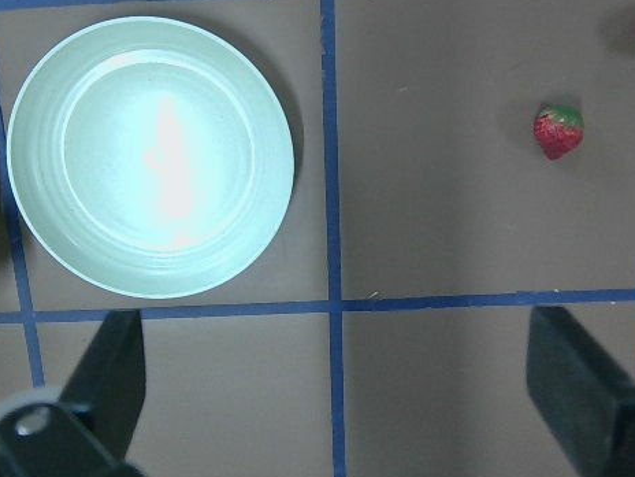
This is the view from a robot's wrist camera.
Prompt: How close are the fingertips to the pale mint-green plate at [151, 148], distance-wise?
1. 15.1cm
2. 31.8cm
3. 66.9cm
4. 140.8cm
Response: 2

